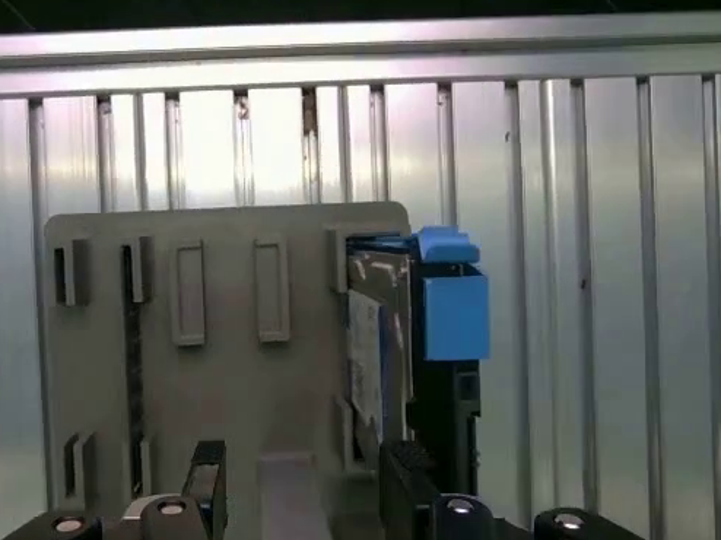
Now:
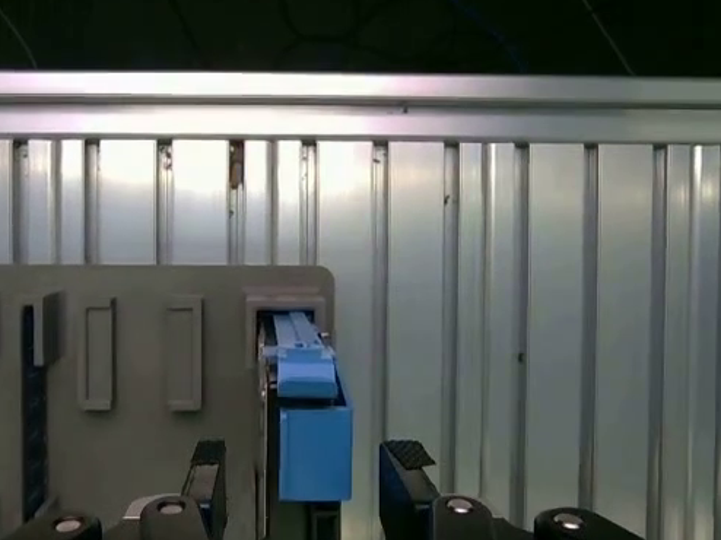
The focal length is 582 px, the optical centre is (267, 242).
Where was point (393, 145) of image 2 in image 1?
[455, 86]
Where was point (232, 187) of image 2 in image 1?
[305, 133]
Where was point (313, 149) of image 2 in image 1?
[379, 94]
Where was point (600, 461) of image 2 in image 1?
[665, 378]
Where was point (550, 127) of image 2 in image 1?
[604, 63]
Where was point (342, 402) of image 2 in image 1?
[477, 272]
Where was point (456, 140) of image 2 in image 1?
[515, 79]
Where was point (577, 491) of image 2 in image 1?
[644, 406]
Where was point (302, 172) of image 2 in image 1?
[371, 116]
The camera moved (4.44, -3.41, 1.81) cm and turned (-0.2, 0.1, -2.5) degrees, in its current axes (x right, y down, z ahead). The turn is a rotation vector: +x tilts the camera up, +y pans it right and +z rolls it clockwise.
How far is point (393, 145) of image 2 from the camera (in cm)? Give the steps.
In image 1: (455, 86)
Lens distortion: small
Corrected for the turn = (455, 86) rotated by (0.2, -0.1, 2.5) degrees = (461, 92)
Parallax in x = 461 - 393 = 68 px
Pixels from centre = 461 - 267 = 194 px
Depth = (focal length × move right - pixels from centre × move ahead) / parallax = (582 × 4.44 - 194 × 1.81) / 68 = (2584.08 - 351.14) / 68 = 2232.94 / 68 = 32.8 cm
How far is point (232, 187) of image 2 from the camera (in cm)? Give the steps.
In image 1: (305, 133)
Lens distortion: small
Corrected for the turn = (305, 133) rotated by (0.2, -0.1, 2.5) degrees = (309, 133)
Parallax in x = 309 - 232 = 77 px
Pixels from centre = 309 - 267 = 42 px
Depth = (focal length × move right - pixels from centre × move ahead) / parallax = (582 × 4.44 - 42 × 1.81) / 77 = (2584.08 - 76.02) / 77 = 2508.06 / 77 = 32.6 cm
